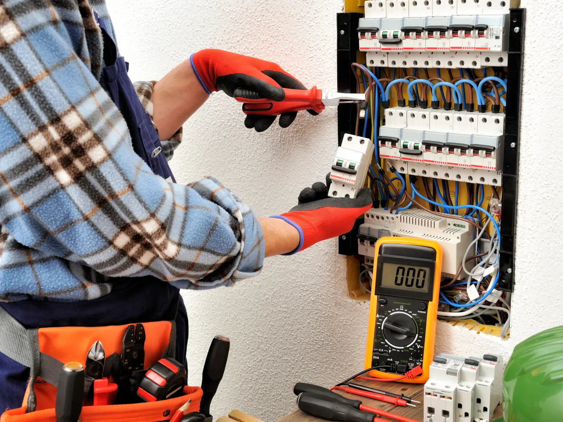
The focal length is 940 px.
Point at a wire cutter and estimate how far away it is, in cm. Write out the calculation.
Location: (291, 101)
Edges: (236, 100), (365, 98)
Size in pixels = √((365 − 236)² + (100 − 98)²) = 129 px
True size ≈ 17.3 cm
Depth = focal length × true size / size in pixels = 940 × 17.3 / 129 = 126.1 cm
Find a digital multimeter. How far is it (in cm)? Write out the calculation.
Location: (404, 307)
Edges: (397, 376), (410, 238)
Size in pixels = √((410 − 397)² + (376 − 238)²) = 139 px
True size ≈ 18.3 cm
Depth = focal length × true size / size in pixels = 940 × 18.3 / 139 = 123.8 cm
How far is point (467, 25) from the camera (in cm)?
114.0
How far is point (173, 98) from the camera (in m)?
1.31
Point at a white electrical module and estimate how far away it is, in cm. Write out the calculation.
Location: (419, 229)
Edges: (360, 226), (470, 241)
Size in pixels = √((470 − 360)² + (241 − 226)²) = 111 px
True size ≈ 15.0 cm
Depth = focal length × true size / size in pixels = 940 × 15.0 / 111 = 127.0 cm
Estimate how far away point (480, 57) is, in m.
1.16
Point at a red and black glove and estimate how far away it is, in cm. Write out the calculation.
Location: (248, 78)
Edges: (192, 55), (315, 114)
Size in pixels = √((315 − 192)² + (114 − 55)²) = 136 px
True size ≈ 18.7 cm
Depth = focal length × true size / size in pixels = 940 × 18.7 / 136 = 129.2 cm
